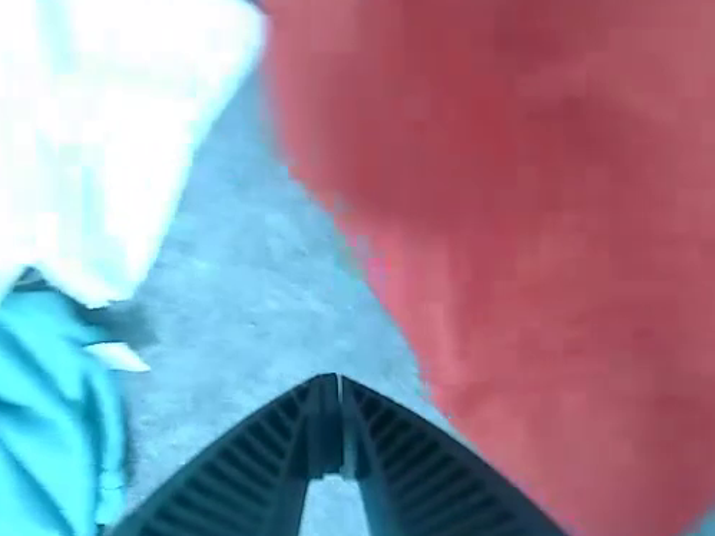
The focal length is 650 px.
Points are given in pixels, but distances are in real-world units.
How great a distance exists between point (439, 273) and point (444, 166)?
0.031 meters

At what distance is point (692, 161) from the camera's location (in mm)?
178

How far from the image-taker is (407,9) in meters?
0.175

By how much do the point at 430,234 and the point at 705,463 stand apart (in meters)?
0.114

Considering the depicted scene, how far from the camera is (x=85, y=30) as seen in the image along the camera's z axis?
0.163 metres

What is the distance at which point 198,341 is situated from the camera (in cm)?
20.1

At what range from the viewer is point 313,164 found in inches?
7.30

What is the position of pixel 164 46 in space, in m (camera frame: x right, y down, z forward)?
(-0.048, -0.055, 0.164)

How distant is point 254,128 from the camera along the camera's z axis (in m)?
0.183

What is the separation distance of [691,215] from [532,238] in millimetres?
44

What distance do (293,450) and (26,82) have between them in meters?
0.119

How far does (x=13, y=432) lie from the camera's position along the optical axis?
19.1 cm

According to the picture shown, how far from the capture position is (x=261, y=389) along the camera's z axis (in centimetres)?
20.4

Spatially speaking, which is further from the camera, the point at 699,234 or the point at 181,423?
the point at 181,423

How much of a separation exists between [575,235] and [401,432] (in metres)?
0.097

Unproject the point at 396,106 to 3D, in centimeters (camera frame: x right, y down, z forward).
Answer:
(1.1, -4.5, 18.1)

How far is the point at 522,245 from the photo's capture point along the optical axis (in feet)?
0.615

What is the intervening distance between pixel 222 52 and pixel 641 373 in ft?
0.493

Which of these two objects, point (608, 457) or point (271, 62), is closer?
point (271, 62)

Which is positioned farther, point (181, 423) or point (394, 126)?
point (181, 423)

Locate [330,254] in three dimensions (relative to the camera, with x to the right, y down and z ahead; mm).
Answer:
(-8, -4, 191)
